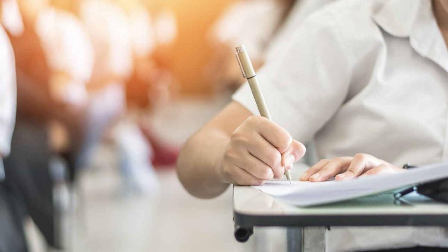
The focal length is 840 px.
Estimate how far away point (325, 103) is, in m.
0.93
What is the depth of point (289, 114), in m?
0.93
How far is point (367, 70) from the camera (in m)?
0.94
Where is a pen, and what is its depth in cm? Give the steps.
Position in the image: (254, 86)
Opposite edges: (238, 46), (291, 183)
Span in pixels = √((291 - 238)² + (183 - 46)²) = 147 px
Physical span ≈ 13.4 cm
Depth = focal length · physical span / span in pixels = 840 · 13.4 / 147 = 76.6 cm
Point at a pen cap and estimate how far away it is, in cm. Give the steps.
Position in the image: (245, 61)
Opposite edges: (239, 45), (251, 76)
Span in pixels = √((251 - 239)² + (76 - 45)²) = 33 px
Physical span ≈ 3.0 cm
Depth = focal length · physical span / span in pixels = 840 · 3.0 / 33 = 76.4 cm
